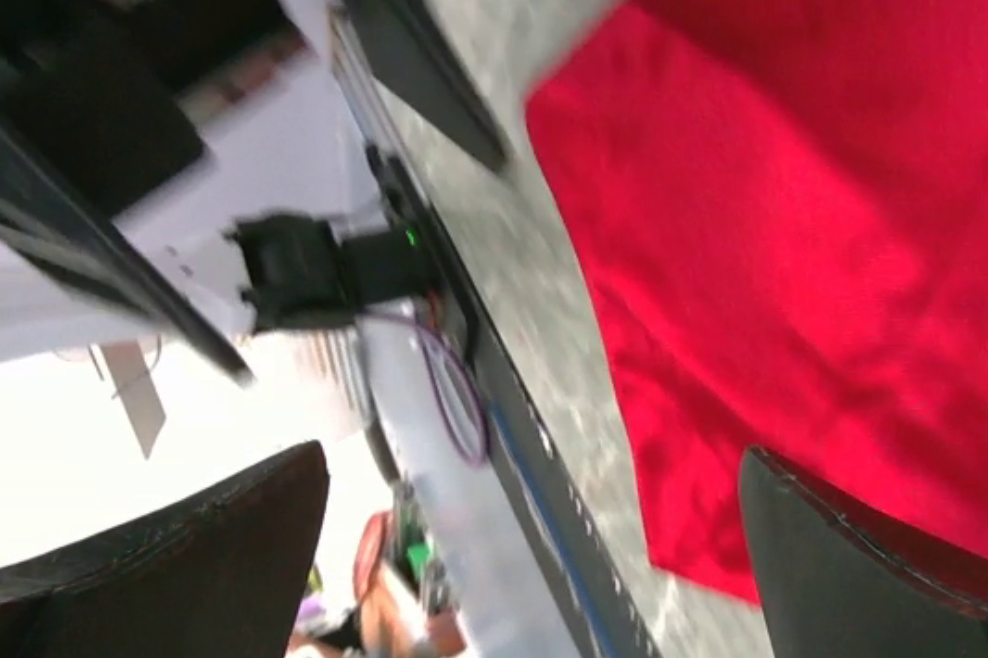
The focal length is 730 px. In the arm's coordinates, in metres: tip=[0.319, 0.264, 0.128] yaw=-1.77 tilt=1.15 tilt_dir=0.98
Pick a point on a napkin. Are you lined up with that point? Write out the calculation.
Napkin: at (875, 210)
Going straight down, the gripper lands at: (918, 351)
Error right in the image ≈ -0.022 m
Error up in the image ≈ 0.032 m
Image right, in the arm's axes = (cos(yaw), sin(yaw)) = (cos(-1.77), sin(-1.77)) = (-0.198, -0.980)
Image up, in the arm's axes = (-sin(yaw), cos(yaw)) = (0.980, -0.198)
Move = error right × image right + error up × image up = -0.022 × (-0.198, -0.980) + 0.032 × (0.980, -0.198) = (0.036, 0.015) m
New position = tip + move = (0.319, 0.264) + (0.036, 0.015) = (0.355, 0.279) m
Length of the move = √(0.036² + 0.015²) = 0.039 m
Lined up (within 0.02 m)? 0.039 ≥ 0.02, so no
